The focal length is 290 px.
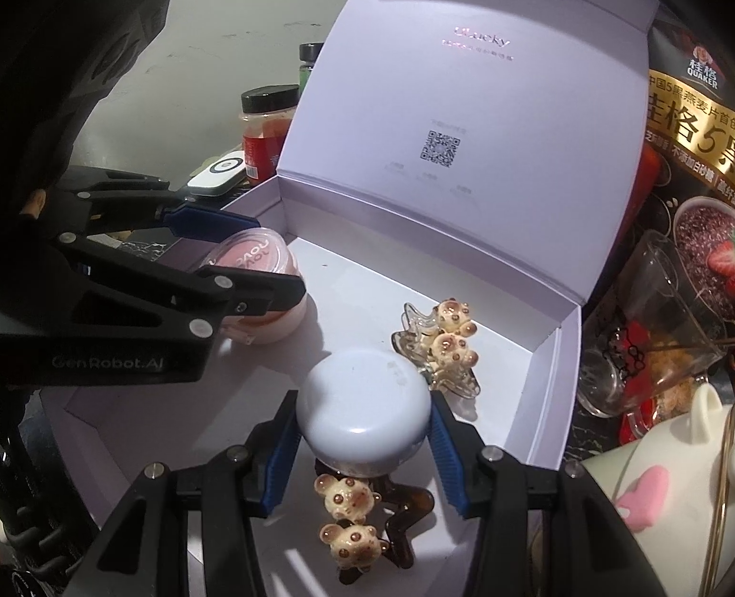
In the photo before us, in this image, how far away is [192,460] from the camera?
120 mm

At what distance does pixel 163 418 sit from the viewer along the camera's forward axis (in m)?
0.133

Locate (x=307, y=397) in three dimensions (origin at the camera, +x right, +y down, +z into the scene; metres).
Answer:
(-0.021, 0.035, 0.097)

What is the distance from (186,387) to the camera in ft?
0.482

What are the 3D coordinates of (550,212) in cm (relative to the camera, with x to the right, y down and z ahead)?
(9.7, -4.8, 13.0)

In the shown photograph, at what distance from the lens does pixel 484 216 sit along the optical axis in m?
0.147

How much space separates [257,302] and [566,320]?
6.32 inches

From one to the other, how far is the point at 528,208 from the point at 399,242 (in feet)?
0.268

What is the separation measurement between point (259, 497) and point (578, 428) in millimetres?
193

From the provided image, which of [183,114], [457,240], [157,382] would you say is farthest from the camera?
[183,114]

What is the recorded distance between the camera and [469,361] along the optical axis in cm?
12.9

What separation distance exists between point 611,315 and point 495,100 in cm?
13.9

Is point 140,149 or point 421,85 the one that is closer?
point 421,85

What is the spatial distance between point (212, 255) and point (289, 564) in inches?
6.55

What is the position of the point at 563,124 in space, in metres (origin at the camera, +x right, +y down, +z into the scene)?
(0.107, -0.099, 0.113)

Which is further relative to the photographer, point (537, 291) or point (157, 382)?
point (537, 291)

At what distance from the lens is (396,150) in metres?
0.158

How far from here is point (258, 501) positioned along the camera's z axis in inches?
2.29

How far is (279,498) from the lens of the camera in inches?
2.71

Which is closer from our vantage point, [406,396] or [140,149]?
[406,396]

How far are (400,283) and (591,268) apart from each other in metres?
0.128

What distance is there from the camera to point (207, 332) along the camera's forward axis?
2.75 inches

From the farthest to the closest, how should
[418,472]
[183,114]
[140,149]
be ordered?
[140,149] → [183,114] → [418,472]
